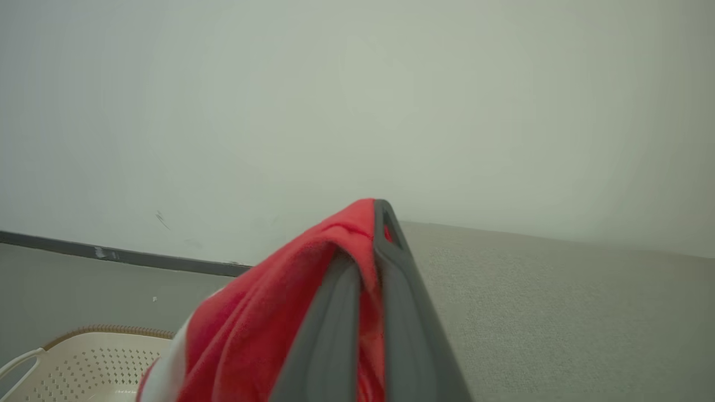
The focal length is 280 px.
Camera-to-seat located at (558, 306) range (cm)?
33.6cm
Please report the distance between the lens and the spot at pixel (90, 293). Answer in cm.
65.1cm
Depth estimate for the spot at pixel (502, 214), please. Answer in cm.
66.1cm
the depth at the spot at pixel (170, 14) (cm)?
48.9cm
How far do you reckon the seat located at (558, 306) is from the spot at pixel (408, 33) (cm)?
48.5cm
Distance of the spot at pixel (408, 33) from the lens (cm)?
49.1cm
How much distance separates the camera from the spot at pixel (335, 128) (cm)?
58.0cm
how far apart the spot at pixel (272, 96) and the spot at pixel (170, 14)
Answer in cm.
22.7cm
